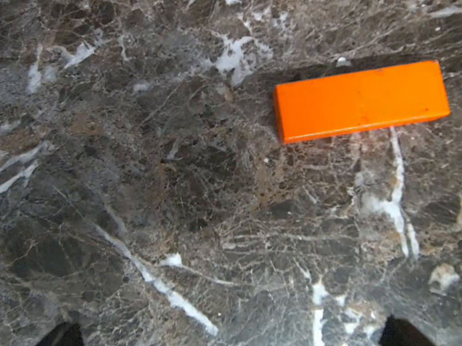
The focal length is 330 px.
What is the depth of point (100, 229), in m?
0.184
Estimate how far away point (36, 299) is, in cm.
17.9
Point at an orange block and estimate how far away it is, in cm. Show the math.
Position in the image: (346, 103)
Endpoints: (276, 115), (444, 88)
Size in the image = √((444 - 276)² + (115 - 88)²) = 170 px
Physical size ≈ 9.0 cm
Depth = focal length · physical size / size in the image = 330 · 9.0 / 170 = 17.5 cm
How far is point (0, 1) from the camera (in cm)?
20.3
